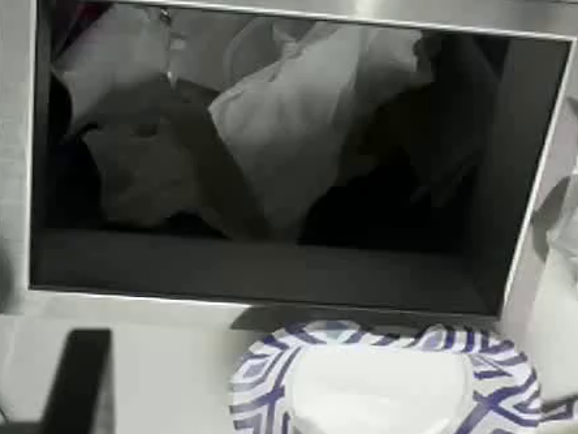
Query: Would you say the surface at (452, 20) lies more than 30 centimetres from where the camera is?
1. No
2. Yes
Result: 2. Yes
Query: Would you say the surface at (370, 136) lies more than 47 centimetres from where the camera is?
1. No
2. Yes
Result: 2. Yes
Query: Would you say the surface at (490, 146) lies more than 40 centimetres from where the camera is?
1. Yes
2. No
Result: 1. Yes
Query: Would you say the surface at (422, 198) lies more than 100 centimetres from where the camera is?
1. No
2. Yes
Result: 1. No
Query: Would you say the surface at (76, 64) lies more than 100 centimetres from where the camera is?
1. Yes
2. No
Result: 2. No
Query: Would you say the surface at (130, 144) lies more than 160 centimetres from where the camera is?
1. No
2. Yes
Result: 1. No
